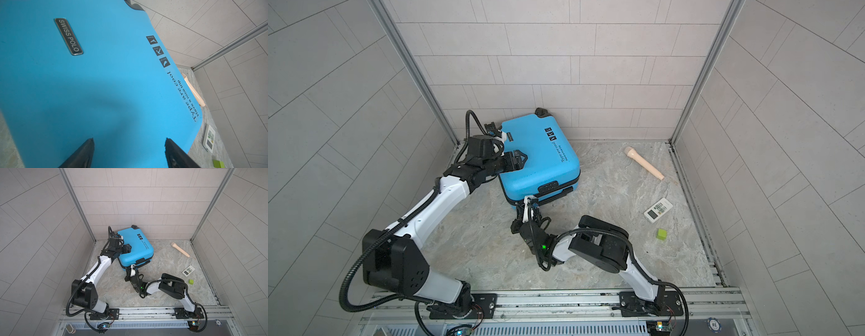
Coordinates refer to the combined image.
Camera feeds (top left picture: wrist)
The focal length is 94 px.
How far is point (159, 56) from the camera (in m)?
0.210
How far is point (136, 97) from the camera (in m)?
0.148
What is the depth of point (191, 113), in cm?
19.1
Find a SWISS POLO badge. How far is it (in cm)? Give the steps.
Pixel: (68, 36)
Endpoints: (59, 18), (78, 54)
Size in pixels = sqrt((78 - 59)**2 + (54 - 18)**2) = 41 px
Actual size ~ 6.0 cm
Distance from the camera = focal length * actual size / size in pixels = 94 * 6.0 / 41 = 13.8 cm
